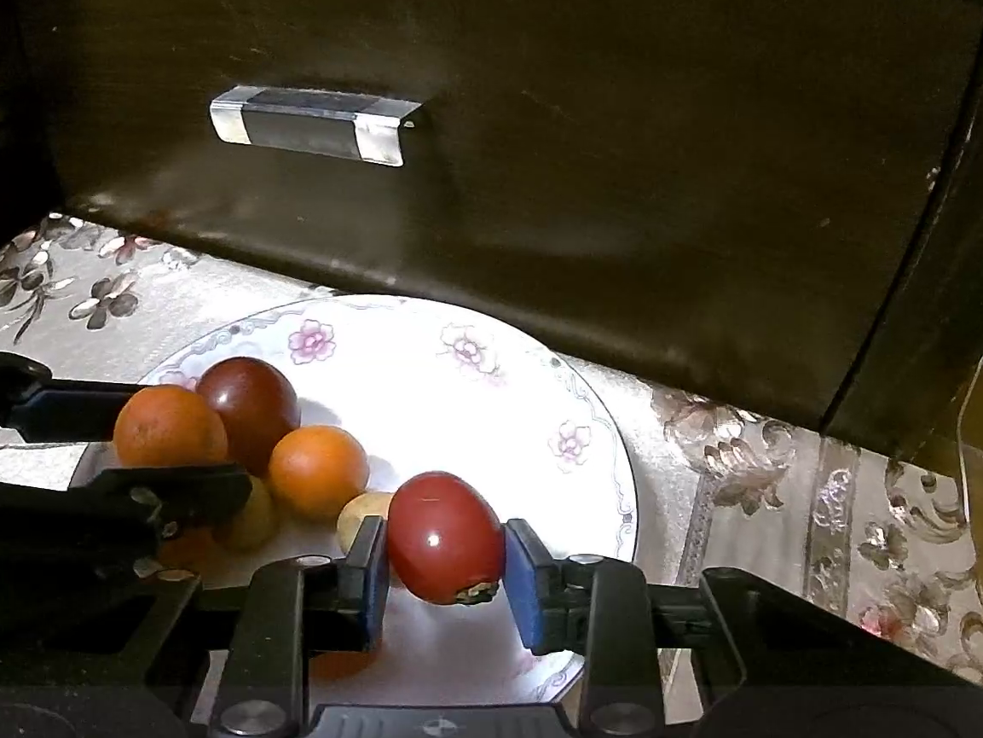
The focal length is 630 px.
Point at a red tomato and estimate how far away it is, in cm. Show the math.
Position in the image: (443, 537)
Opposite edges: (445, 472), (445, 605)
Size in pixels = 605 - 472 = 133 px
Actual size ~ 3.0 cm
Depth = focal length * actual size / size in pixels = 630 * 3.0 / 133 = 14.2 cm
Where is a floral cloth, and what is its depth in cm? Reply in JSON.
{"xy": [822, 520], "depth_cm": 20.1}
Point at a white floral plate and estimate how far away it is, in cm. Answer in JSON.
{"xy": [439, 359], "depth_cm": 23.8}
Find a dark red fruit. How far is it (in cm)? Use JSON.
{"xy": [257, 400], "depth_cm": 19.7}
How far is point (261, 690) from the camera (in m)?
0.060
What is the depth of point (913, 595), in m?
0.174
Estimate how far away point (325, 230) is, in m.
0.274
